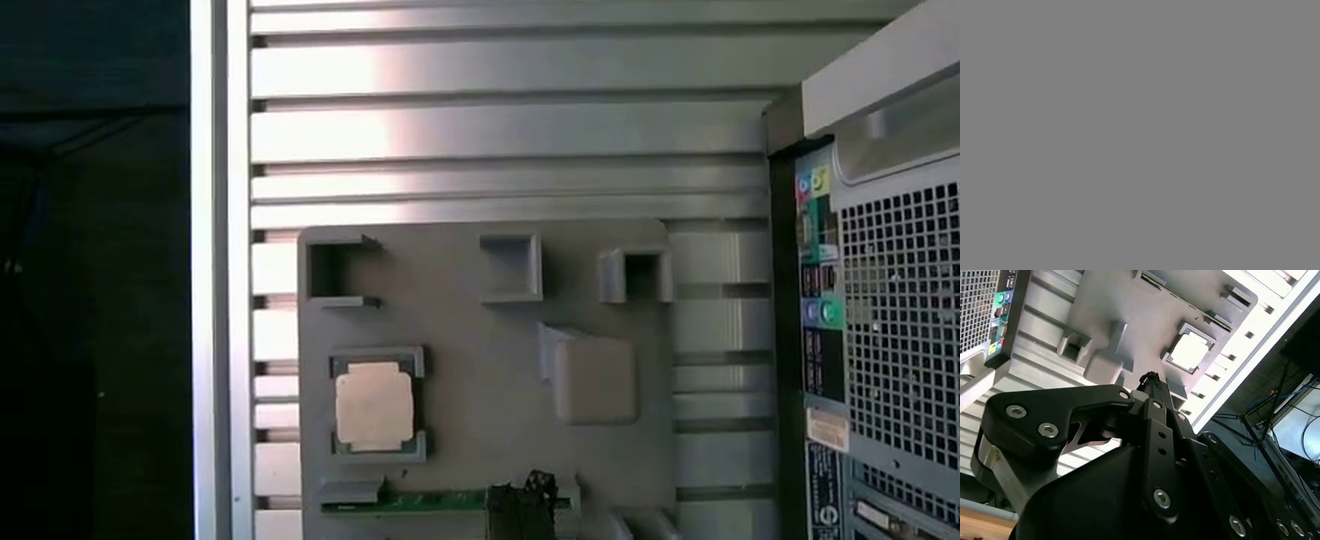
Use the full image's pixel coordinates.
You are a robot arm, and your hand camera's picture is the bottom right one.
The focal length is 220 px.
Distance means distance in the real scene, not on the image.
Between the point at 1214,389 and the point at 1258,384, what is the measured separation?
3.619ft

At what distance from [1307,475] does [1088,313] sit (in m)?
2.002

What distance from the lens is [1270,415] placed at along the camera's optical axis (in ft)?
3.684

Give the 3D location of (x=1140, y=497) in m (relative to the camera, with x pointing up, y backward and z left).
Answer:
(-0.028, -0.065, 0.000)

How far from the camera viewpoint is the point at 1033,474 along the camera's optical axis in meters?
0.072

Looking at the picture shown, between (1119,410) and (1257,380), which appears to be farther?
(1257,380)

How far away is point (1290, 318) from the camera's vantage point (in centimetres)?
31.1

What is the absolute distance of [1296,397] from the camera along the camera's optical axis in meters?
1.188

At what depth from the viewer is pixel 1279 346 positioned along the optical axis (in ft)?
3.868

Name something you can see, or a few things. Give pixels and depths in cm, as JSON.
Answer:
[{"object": "tray", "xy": [1129, 303], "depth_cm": 30.0}]

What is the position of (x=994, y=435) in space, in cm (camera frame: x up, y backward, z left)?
(-1.1, -7.4, 4.8)

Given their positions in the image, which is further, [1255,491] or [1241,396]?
[1241,396]

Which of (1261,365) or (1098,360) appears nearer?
(1098,360)

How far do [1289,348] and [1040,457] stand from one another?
1381mm

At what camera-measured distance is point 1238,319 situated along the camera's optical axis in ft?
1.008

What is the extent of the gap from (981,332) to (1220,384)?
34.3 centimetres

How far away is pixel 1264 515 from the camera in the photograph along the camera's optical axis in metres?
0.084

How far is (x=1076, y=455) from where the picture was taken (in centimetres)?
45.9
